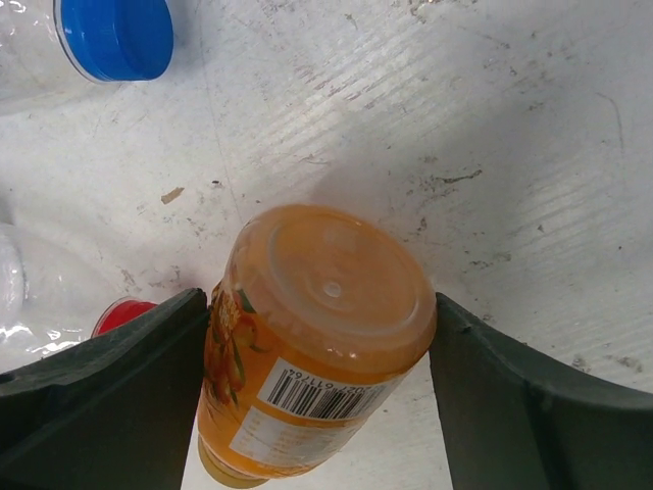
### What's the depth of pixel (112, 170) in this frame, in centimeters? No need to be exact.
About 18 cm from the camera.

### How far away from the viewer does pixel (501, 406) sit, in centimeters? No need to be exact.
Approximately 8 cm.

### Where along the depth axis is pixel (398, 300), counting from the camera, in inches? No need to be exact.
5 in or so.

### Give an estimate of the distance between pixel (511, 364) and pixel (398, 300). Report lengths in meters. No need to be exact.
My estimate is 0.04 m.

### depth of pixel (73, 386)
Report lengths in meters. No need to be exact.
That's 0.07 m.

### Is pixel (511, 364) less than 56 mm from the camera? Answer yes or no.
No

